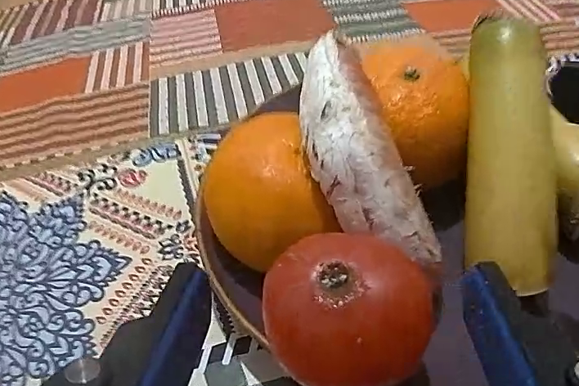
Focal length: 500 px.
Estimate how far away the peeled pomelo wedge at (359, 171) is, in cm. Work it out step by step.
Real size ≈ 2.7 cm
Edge pixels: (320, 188), (399, 155)
Apparent size = √((399 − 320)² + (188 − 155)²) = 86 px
Distance = focal length × real size / apparent size = 500 × 2.7 / 86 = 15.7 cm
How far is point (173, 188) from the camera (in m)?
0.24
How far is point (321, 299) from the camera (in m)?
0.12
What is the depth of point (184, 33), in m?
0.75
